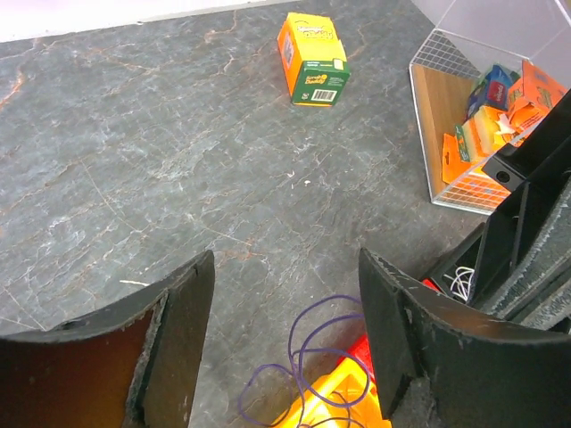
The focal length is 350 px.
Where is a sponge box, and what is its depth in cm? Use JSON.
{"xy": [314, 60], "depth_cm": 48.6}
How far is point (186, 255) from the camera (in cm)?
38.7
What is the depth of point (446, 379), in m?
0.067
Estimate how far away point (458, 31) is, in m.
0.716
